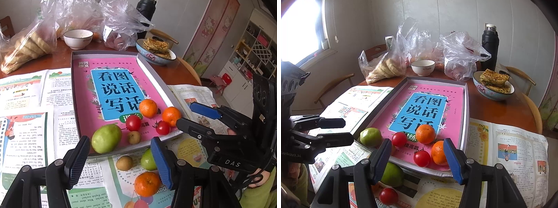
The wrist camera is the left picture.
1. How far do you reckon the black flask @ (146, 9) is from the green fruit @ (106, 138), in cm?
That's roughly 63.5 cm.
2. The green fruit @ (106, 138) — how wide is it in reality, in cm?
Around 5.1 cm across.
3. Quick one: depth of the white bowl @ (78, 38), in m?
Roughly 0.342 m.
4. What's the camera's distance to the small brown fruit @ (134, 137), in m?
0.194 m or so.
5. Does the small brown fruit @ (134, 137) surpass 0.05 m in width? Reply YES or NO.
NO
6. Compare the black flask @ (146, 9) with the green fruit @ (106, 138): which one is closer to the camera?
Should be the green fruit.
